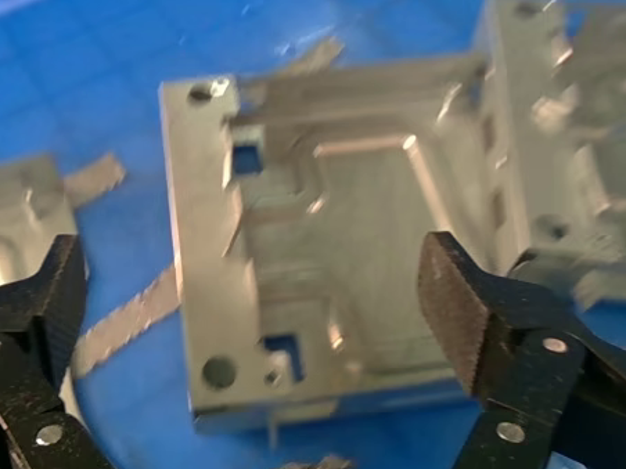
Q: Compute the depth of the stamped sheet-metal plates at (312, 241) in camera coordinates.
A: 21.0 centimetres
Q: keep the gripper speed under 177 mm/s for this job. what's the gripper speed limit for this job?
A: the gripper speed limit is 177 mm/s.
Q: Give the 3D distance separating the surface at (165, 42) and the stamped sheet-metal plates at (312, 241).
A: 13.0 centimetres
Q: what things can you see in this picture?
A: stamped metal parts, metal strips, gripper fingers
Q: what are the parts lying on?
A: a blue surface with grid lines
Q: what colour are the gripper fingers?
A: black
